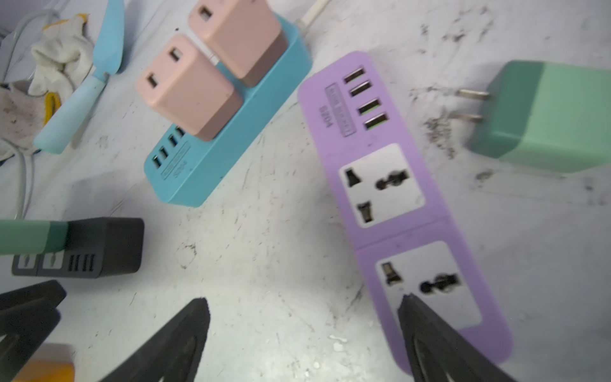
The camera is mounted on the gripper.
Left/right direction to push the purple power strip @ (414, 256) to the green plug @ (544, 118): right.
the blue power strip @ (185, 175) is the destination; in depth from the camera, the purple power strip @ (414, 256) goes farther
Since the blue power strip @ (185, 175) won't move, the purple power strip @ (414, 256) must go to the left in the image to meet it.
